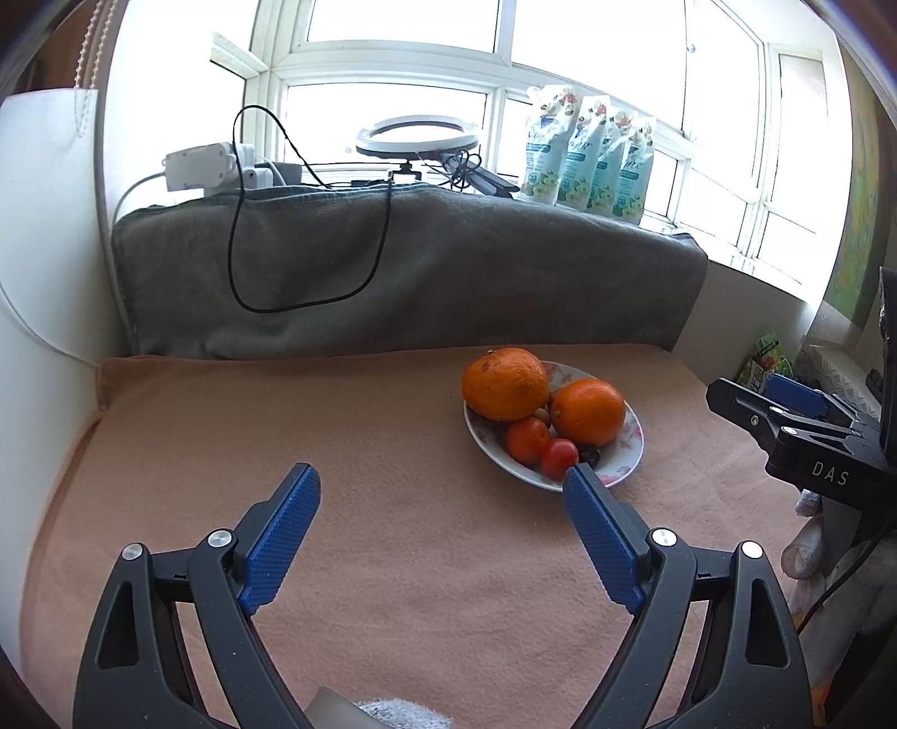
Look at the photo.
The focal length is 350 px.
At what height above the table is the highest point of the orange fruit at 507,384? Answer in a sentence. It reaches 8.2 centimetres.
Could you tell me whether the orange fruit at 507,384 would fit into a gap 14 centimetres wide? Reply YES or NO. YES
